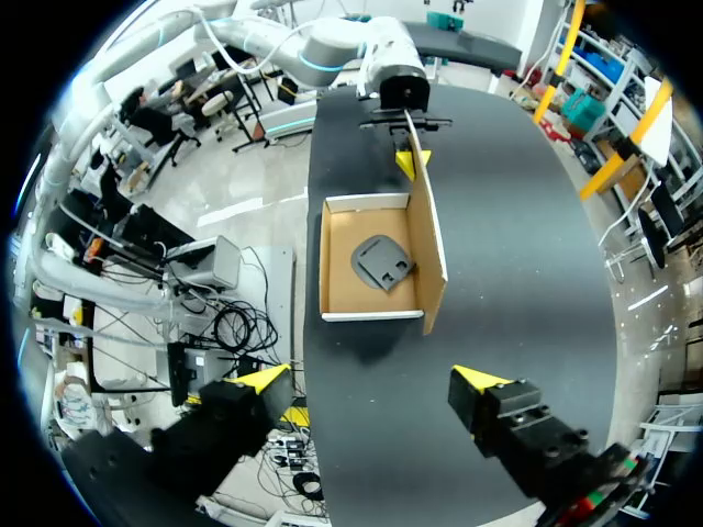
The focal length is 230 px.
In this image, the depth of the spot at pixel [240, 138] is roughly 160.5 centimeters.
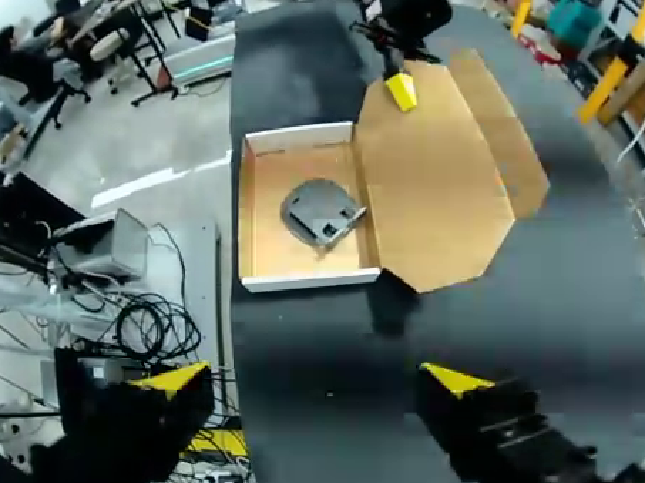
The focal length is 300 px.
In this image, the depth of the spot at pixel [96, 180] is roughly 140.6 centimeters.
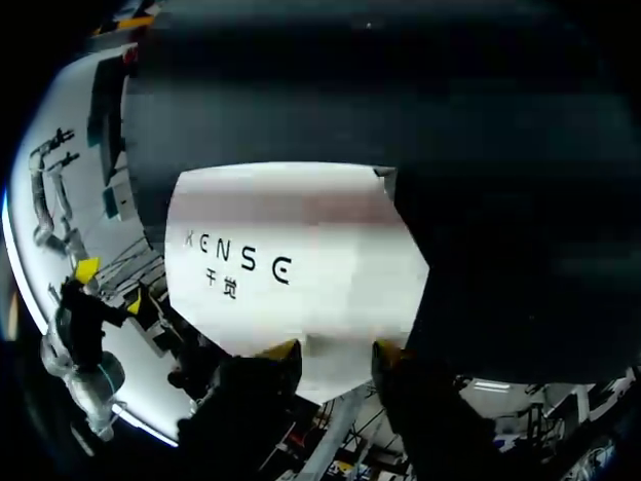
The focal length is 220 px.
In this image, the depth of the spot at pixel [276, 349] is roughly 8.7 centimeters.
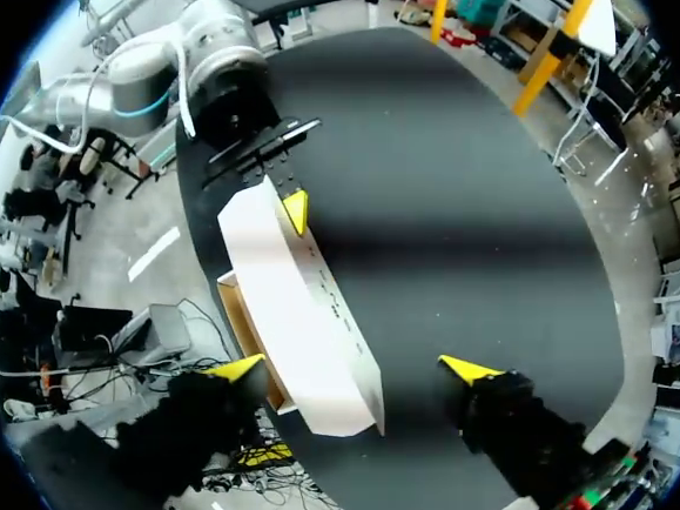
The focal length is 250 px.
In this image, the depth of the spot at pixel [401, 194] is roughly 35.8 centimeters.
